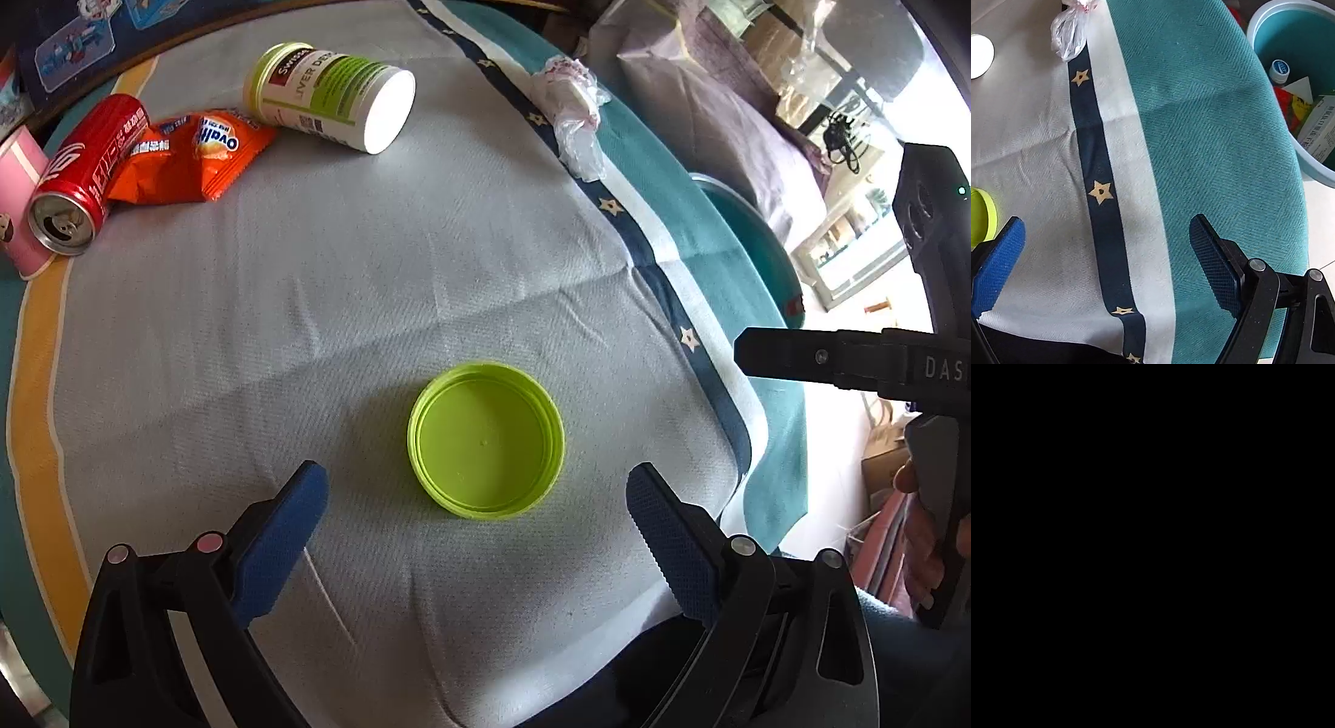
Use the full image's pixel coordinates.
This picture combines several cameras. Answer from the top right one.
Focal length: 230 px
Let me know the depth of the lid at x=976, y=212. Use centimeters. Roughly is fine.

The depth is 17 centimeters.

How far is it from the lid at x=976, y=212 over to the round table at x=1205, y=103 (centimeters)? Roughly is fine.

Looks like 21 centimeters.

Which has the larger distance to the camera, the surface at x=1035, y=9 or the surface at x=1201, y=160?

The surface at x=1035, y=9, by depth.

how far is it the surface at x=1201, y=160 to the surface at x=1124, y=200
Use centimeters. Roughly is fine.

It's about 5 centimeters.

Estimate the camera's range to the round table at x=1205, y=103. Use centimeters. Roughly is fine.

Roughly 14 centimeters from the viewpoint.

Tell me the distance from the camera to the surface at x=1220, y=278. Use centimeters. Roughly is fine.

The surface at x=1220, y=278 sits about 8 centimeters away.

